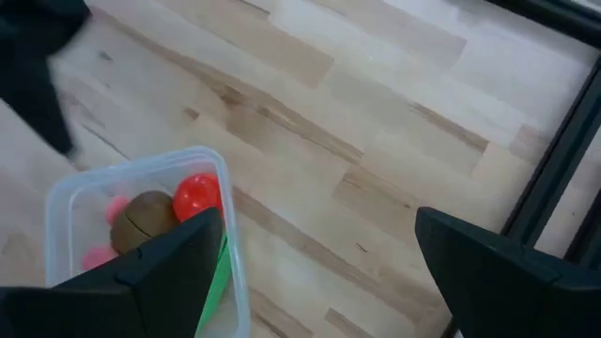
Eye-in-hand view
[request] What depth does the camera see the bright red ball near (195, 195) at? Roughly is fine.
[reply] Roughly 0.28 m.
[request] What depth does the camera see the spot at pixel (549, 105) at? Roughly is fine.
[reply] Roughly 0.30 m.
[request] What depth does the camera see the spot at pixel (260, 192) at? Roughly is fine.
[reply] Roughly 0.32 m.
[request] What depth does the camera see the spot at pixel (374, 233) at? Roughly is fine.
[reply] Roughly 0.30 m.
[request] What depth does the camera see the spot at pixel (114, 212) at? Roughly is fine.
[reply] Roughly 0.30 m.
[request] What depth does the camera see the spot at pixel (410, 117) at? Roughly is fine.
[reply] Roughly 0.32 m.
